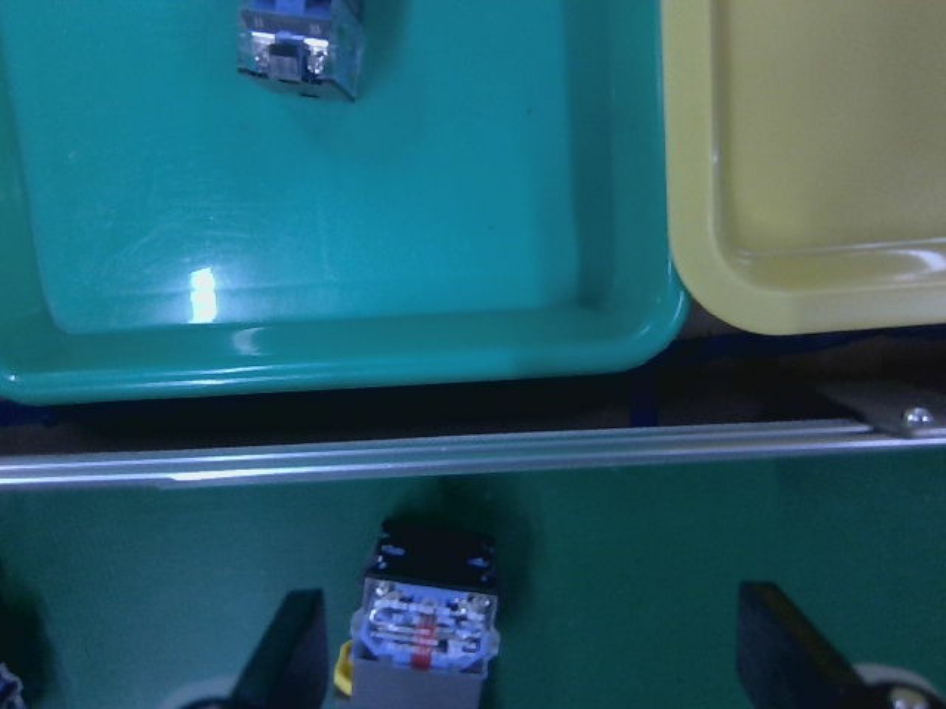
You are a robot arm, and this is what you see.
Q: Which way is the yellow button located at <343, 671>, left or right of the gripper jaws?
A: That's left.
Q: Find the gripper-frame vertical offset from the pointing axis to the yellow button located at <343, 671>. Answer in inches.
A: It's 1.3 inches down in the gripper's frame.
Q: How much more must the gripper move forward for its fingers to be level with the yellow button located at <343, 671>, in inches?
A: About 1.1 inches, forward only.
